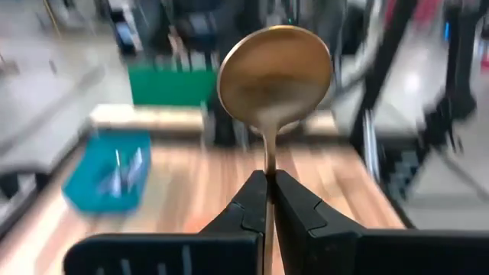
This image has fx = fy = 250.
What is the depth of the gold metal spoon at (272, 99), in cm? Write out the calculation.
Actual size ≈ 3.9 cm
Opposite edges: (221, 69), (303, 117)
Apparent size = √((303 - 221)² + (117 - 69)²) = 95 px
Depth = focal length · actual size / apparent size = 250 · 3.9 / 95 = 10.3 cm
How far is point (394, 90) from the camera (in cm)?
332.2
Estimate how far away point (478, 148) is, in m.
2.183
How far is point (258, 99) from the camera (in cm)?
9.8
